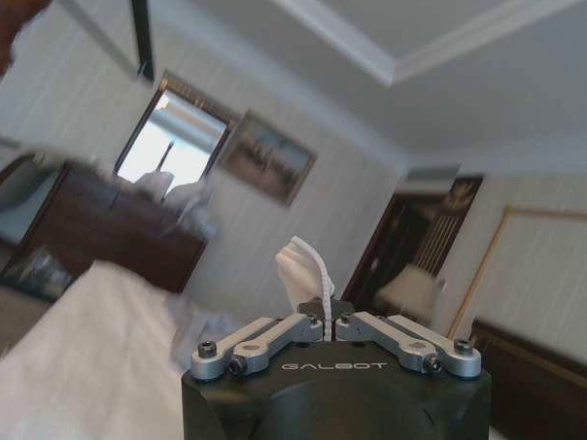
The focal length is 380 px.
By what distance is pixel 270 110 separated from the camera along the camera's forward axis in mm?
3666

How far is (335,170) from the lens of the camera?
12.880 feet

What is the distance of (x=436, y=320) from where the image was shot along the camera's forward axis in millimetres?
2744

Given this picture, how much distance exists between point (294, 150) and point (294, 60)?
824mm

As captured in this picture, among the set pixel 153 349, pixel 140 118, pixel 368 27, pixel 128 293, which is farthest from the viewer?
pixel 140 118

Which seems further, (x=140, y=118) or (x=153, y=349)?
(x=140, y=118)

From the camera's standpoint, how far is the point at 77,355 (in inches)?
32.39

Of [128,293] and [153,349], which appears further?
[128,293]

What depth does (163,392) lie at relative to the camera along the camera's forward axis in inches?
33.58

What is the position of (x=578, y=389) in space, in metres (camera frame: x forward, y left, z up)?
(1.729, -1.321, -0.783)

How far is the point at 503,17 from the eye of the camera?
6.334 ft

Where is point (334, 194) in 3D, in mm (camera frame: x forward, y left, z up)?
(3942, -431, 258)

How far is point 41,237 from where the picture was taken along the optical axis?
271.4 centimetres

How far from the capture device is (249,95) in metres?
3.593

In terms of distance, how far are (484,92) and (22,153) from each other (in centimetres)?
297.8

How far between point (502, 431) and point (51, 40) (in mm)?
4070

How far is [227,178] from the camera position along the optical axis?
11.750 ft

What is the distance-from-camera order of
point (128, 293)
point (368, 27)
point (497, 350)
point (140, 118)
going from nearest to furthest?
point (128, 293)
point (497, 350)
point (368, 27)
point (140, 118)

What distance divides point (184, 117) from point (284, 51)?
3.390 feet

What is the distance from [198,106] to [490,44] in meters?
2.343

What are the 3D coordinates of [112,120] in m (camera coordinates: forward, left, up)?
(3.240, 1.512, 0.829)

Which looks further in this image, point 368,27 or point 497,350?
point 368,27

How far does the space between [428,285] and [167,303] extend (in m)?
1.858
